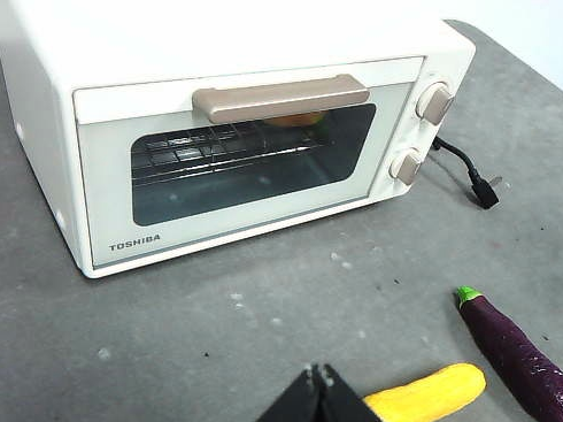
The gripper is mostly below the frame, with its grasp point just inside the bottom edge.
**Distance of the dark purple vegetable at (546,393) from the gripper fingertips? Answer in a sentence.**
From the fingertips, the distance to the dark purple vegetable comes to 15.4 inches.

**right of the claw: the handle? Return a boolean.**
false

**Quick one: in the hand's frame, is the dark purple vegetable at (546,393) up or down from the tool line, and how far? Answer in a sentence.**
The gripper's vertical error to the dark purple vegetable at (546,393), expressed in its own frame, is 7.2 inches down.

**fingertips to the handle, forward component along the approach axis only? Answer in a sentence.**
Depth-wise, along the approach, the handle lies in front of the fingers by 11.2 inches.

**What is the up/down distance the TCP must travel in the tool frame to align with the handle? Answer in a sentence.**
In the gripper's frame, the handle sits relative to its pointing line, up or down, at 2.4 inches up.

